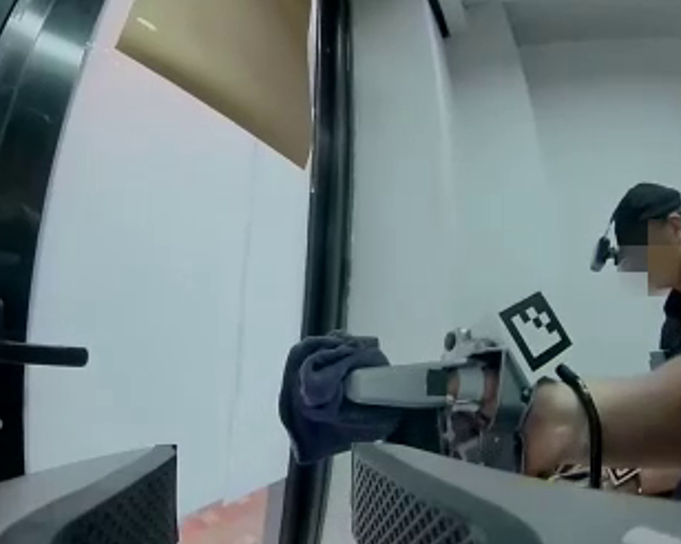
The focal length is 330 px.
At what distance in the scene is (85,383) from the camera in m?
0.37

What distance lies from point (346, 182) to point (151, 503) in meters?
1.02

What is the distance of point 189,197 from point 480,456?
1.889 ft

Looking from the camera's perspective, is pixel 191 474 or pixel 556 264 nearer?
pixel 191 474

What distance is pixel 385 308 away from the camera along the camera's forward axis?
96.5 centimetres

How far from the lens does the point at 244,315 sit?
69.4 centimetres

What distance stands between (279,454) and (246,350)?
34.1cm

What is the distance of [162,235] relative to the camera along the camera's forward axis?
0.51m

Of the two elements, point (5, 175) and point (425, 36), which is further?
point (425, 36)

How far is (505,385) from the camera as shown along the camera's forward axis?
0.746 ft

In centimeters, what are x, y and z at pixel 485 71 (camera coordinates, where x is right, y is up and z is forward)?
(71.7, 94.0, 147.6)

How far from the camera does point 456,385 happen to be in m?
0.24

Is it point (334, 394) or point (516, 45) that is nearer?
point (334, 394)

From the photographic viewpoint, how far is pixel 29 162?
0.29m

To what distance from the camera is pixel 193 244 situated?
57.0 cm

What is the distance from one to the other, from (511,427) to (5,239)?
0.53 metres

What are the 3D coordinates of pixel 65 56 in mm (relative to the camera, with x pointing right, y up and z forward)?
(-355, 312, 316)

